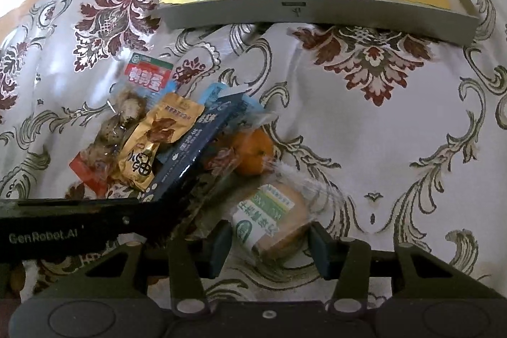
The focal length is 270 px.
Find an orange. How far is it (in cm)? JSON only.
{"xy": [253, 148], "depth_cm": 19.9}
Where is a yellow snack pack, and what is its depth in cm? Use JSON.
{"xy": [172, 117], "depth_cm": 23.7}
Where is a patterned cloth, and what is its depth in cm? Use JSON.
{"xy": [432, 138], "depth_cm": 18.2}
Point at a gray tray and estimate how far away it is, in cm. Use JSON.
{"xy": [456, 25], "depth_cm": 17.7}
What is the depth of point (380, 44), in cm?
20.8
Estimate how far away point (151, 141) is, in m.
0.222
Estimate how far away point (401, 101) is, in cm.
19.3
